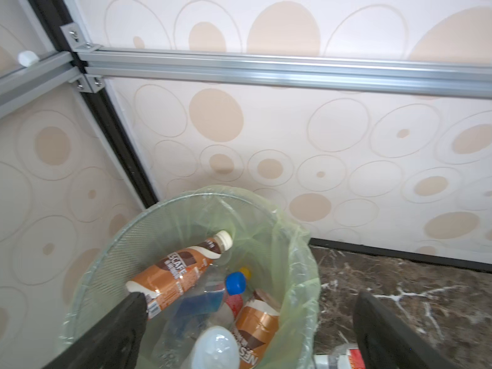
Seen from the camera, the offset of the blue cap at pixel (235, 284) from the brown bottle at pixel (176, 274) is 0.083 metres right, 0.030 metres down and 0.040 metres forward.
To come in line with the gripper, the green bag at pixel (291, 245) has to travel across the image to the left.
